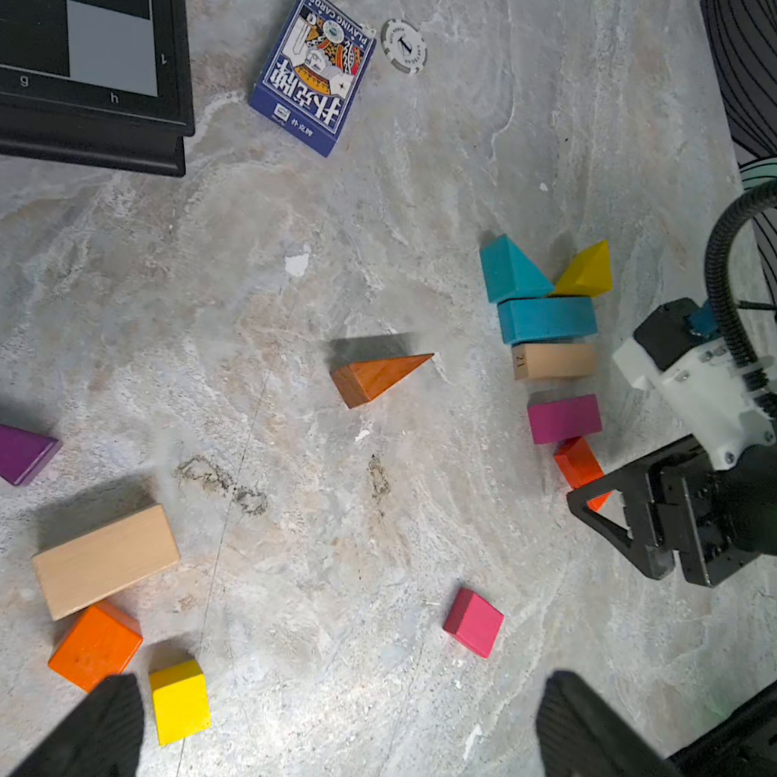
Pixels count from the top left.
Horizontal position check: is the orange block seen at x=98, y=649 right or left of the pink cube seen at x=473, y=620 in the image?
[1] right
[2] left
-> [2]
In this photo, is the gripper on the right or the left side of the magenta block seen at x=18, y=451?
[1] right
[2] left
-> [1]
which way should the gripper go, right or left, to line up with the beige block seen at x=98, y=564?
[1] left
[2] right
-> [1]
In the photo, compared with the pink cube seen at x=473, y=620, is the magenta block seen at x=18, y=451 down or up?
[1] down
[2] up
-> [2]
Which direction in the image, down or up, should the magenta block seen at x=18, y=451 be moved toward the orange block seen at x=98, y=649?
[1] up
[2] down
-> [2]
Tell me whether the magenta block seen at x=18, y=451 has to head closer to the camera or farther from the camera to reach the pink cube seen at x=473, y=620.
[1] closer
[2] farther
-> [2]
